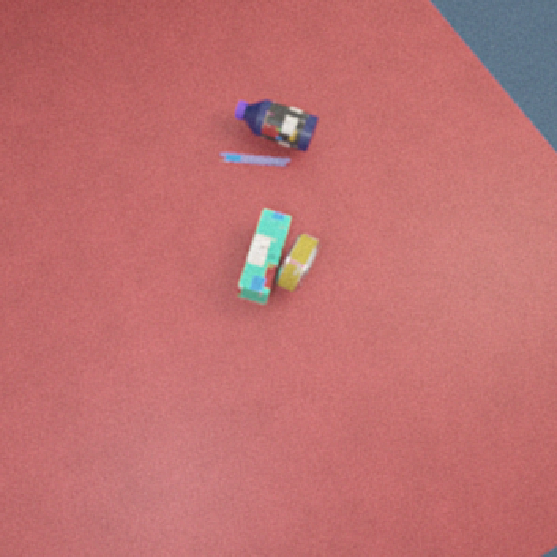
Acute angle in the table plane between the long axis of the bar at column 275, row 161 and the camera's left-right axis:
4 degrees
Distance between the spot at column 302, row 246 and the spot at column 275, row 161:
0.207 m
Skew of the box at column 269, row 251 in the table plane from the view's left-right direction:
75 degrees
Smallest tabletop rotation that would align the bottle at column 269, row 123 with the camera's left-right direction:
20 degrees
